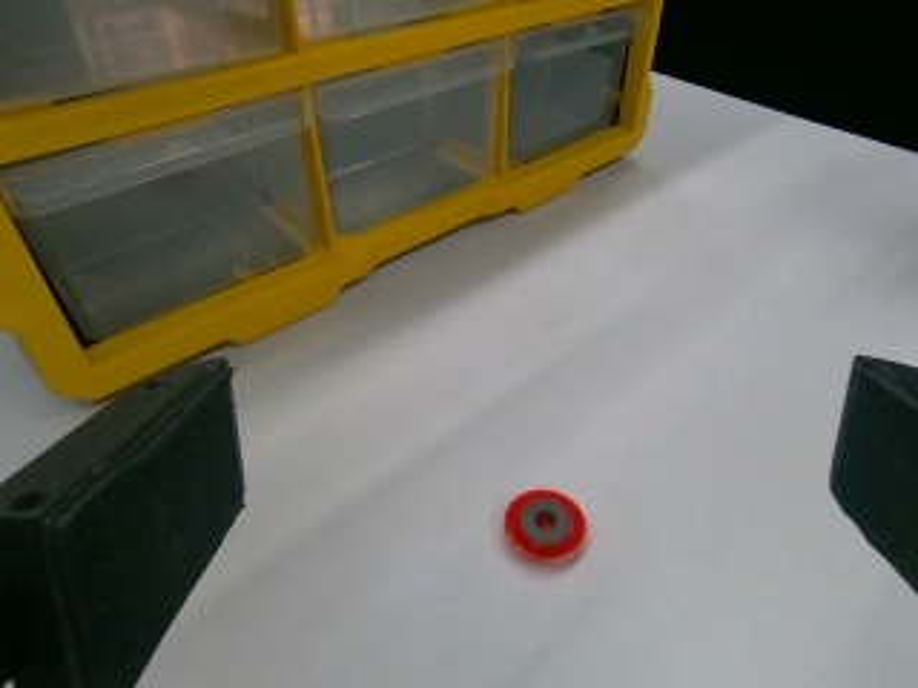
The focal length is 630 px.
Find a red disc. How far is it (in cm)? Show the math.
Position in the image: (543, 517)
Edges: (506, 527), (586, 527)
Span in the image = 586 - 506 = 80 px
Actual span ≈ 2.8 cm
Depth = focal length · actual span / span in the image = 630 · 2.8 / 80 = 22.1 cm
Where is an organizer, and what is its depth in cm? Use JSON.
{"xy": [176, 159], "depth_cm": 23.2}
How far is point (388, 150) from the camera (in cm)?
31.6
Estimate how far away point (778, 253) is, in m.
0.366
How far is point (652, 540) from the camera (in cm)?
22.4
